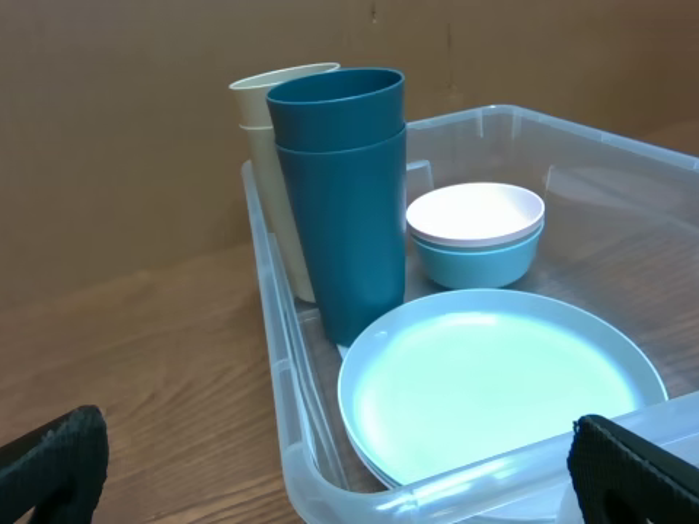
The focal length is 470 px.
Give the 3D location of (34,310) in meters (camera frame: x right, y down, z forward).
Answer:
(-0.364, 0.056, 0.536)

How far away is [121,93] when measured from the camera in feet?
1.66

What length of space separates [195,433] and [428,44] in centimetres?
51.9

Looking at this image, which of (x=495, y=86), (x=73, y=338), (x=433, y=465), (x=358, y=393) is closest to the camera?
(x=433, y=465)

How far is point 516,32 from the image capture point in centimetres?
62.9

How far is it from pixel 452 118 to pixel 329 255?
0.23 m

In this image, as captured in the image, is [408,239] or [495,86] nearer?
[408,239]

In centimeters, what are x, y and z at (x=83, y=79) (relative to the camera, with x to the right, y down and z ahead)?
(-27.9, -19.2, 48.9)

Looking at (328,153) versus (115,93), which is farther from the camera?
(115,93)

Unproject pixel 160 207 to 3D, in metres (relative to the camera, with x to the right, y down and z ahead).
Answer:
(-0.228, -0.066, 0.568)

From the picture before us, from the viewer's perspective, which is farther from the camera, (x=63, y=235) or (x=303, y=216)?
(x=63, y=235)

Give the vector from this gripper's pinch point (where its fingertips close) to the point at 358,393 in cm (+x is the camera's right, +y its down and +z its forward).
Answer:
(0.8, 5.1, 21.1)

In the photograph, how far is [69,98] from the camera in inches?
19.37

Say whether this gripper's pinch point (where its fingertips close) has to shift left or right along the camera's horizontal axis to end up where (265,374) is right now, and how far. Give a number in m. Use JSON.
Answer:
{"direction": "left", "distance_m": 0.065}

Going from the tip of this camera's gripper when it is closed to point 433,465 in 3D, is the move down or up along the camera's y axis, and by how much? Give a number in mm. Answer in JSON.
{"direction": "down", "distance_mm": 81}

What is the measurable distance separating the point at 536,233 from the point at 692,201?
0.11 metres

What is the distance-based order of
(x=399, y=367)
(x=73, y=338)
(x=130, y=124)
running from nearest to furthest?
(x=399, y=367)
(x=73, y=338)
(x=130, y=124)

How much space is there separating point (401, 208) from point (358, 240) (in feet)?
0.13

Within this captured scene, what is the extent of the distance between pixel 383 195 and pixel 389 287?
3.11 inches

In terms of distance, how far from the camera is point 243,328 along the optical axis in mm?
443

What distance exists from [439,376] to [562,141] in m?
0.23

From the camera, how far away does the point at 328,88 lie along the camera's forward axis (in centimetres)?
33.5

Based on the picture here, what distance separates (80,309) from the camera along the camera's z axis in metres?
0.52

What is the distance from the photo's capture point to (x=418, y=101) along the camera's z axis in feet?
2.04

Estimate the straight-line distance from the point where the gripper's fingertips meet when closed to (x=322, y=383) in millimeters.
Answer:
272

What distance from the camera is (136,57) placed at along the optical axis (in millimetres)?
496

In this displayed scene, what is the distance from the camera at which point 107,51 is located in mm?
486
